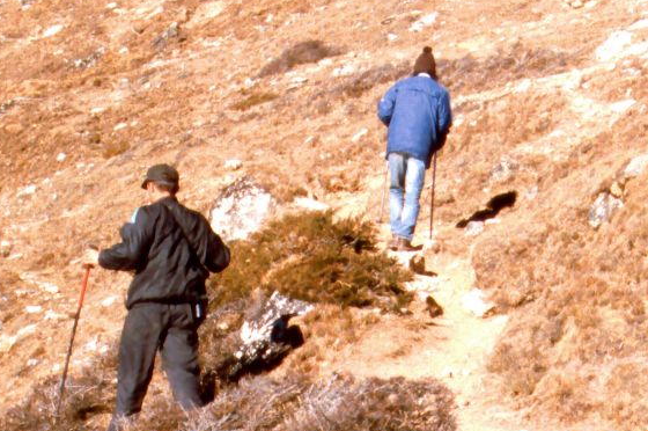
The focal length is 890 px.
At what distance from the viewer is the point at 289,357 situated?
8.77 m

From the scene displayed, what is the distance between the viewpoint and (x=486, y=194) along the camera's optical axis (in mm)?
12310

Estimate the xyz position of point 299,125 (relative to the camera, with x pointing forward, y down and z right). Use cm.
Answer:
(1800, -182, -50)

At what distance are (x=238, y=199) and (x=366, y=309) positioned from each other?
4.55 meters

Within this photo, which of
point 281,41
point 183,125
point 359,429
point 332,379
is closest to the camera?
point 359,429

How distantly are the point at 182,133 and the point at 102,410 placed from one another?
40.2 ft

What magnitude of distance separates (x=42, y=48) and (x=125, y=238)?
27.5 meters

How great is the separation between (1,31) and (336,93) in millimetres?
21955

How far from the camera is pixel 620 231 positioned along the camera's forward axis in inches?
346

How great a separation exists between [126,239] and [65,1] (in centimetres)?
3347

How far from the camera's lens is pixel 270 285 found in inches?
392

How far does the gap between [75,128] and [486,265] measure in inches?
616

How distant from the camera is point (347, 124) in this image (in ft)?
56.1

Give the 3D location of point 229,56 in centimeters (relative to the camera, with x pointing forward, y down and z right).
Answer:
(2645, -476, -282)

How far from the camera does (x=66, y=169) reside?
20216 millimetres

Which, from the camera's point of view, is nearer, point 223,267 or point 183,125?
point 223,267

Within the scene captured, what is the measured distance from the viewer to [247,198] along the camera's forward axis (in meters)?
13.3

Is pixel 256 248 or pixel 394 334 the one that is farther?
pixel 256 248

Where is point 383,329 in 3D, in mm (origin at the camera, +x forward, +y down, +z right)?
(8888, 1125, 592)

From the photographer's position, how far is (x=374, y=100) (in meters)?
18.2

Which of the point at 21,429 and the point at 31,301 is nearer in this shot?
the point at 21,429

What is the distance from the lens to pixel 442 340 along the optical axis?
8.77 m

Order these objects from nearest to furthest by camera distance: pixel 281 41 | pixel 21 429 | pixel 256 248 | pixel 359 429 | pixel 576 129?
pixel 359 429 < pixel 21 429 < pixel 256 248 < pixel 576 129 < pixel 281 41
